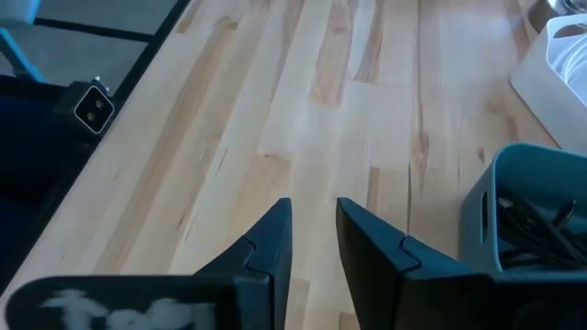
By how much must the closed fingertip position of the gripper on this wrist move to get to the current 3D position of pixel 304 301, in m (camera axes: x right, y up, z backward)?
(0.001, -0.108, -0.163)

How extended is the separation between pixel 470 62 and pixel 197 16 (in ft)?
1.365

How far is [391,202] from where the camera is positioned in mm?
319

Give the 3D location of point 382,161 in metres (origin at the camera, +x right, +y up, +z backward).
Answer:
(0.103, 0.001, -0.343)

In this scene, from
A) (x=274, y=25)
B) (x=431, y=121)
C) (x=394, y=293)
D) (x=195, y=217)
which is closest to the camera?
(x=394, y=293)

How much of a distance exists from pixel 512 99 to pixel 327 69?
0.246m

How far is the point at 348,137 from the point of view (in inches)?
14.13

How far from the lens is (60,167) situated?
33.9cm

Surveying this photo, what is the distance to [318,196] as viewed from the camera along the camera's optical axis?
0.322 m

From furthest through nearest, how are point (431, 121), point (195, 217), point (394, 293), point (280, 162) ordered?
1. point (431, 121)
2. point (280, 162)
3. point (195, 217)
4. point (394, 293)

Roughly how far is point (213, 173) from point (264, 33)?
9.53 inches

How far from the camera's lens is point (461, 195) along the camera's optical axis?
12.69 inches

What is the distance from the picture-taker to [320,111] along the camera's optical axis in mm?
378

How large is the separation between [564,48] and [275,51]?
35.9 centimetres

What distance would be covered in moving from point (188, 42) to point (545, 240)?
480 mm

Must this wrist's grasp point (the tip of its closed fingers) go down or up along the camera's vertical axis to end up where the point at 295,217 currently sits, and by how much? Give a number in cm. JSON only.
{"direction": "down", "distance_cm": 3.9}

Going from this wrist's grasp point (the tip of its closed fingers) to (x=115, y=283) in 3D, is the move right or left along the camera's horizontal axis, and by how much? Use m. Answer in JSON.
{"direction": "left", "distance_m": 0.031}

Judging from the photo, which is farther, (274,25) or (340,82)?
(274,25)

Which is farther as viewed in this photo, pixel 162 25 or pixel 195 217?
pixel 162 25

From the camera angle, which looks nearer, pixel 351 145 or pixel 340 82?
pixel 351 145

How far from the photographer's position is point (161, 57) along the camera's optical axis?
1.392ft

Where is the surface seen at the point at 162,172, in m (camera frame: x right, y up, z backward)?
(-0.146, -0.012, -0.334)

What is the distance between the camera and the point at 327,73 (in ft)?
1.345

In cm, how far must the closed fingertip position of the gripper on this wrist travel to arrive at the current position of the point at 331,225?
20.4

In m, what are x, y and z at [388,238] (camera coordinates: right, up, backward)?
(0.024, -0.019, -0.073)

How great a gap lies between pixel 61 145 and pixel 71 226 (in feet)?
0.367

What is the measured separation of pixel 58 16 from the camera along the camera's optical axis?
1.800m
